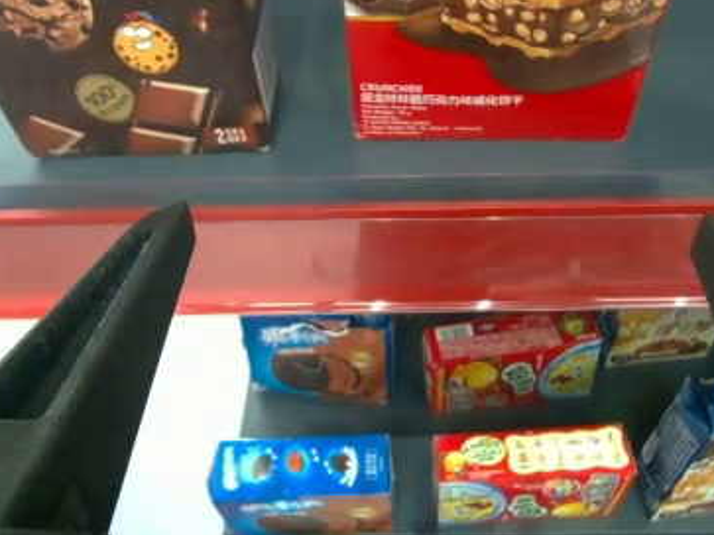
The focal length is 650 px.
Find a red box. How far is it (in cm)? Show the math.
Pixel: (516, 358)
Edges: (425, 367), (599, 352)
Apparent size = sqrt((599 - 425)**2 + (367 - 352)**2) = 175 px
True size ~ 14.2 cm
Distance from the camera = focal length * true size / apparent size = 650 * 14.2 / 175 = 52.7 cm
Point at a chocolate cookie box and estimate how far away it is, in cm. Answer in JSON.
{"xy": [101, 2], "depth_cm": 17.5}
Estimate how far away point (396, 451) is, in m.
0.537
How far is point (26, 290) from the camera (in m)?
0.217
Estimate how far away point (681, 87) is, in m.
0.234
